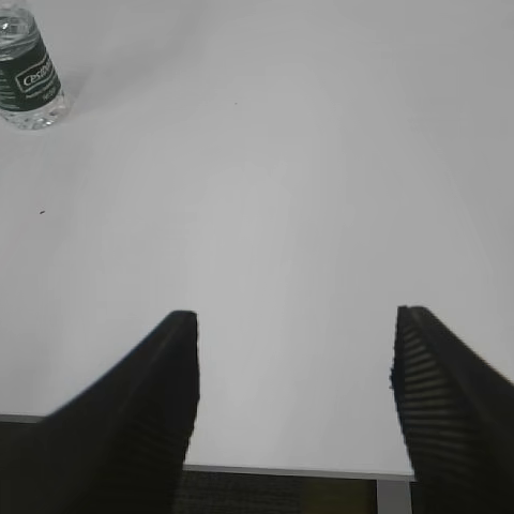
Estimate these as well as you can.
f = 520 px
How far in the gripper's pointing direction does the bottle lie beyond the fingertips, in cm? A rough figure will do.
Approximately 37 cm.
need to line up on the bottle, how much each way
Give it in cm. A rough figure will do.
23 cm left, then 2 cm up.
